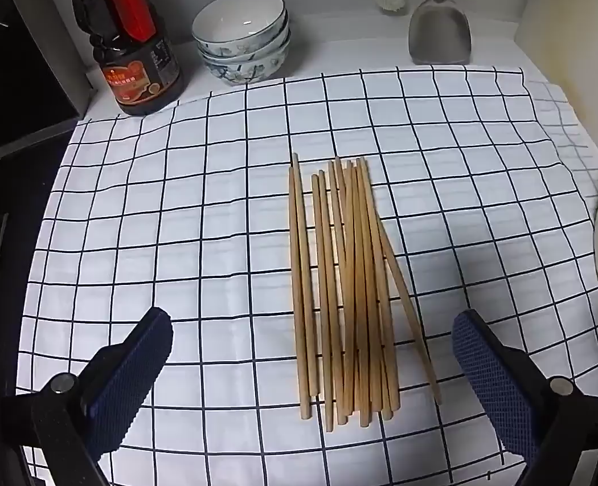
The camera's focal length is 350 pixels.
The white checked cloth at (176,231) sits 33.2 cm from the camera.
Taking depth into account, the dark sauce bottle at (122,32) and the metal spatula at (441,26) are 39.2 cm apart.
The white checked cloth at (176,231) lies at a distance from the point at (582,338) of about 41.8 cm.
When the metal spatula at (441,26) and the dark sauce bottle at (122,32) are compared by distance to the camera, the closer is the dark sauce bottle.
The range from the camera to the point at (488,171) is 33.5 cm.
